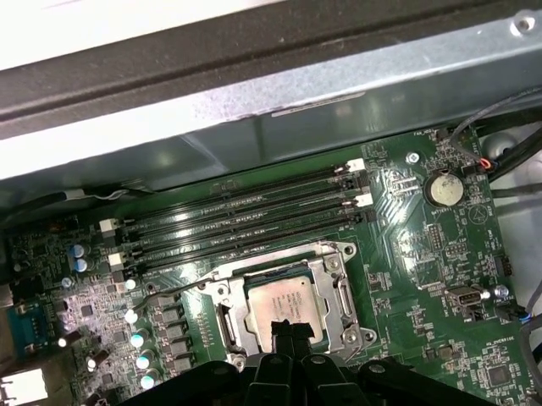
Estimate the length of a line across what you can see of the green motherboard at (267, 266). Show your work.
Real size ≈ 30.5 cm
Edges: (13, 266), (509, 266)
Apparent size = 509 − 13 = 496 px
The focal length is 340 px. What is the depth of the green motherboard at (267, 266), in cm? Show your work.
Distance from the camera = focal length × real size ÷ apparent size = 340 × 30.5 ÷ 496 = 20.9 cm
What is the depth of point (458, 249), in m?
0.209
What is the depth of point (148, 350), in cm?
20.9
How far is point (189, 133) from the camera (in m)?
0.062
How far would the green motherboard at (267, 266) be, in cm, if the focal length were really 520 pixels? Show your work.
Distance from the camera = focal length × real size ÷ apparent size = 520 × 30.5 ÷ 496 = 32.0 cm
